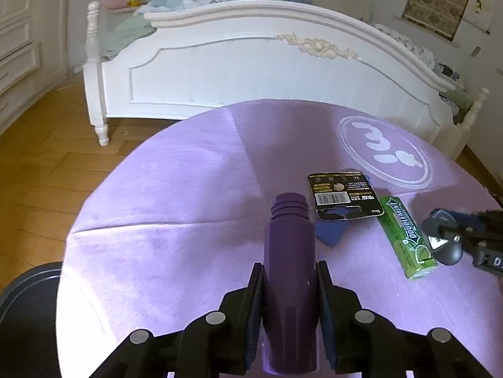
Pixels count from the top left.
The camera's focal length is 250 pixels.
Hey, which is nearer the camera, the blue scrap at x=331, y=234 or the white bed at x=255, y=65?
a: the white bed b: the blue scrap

b

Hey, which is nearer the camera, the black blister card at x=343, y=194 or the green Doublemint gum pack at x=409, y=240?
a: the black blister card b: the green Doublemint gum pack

b

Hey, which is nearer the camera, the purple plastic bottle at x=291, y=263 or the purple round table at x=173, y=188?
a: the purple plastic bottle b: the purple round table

a

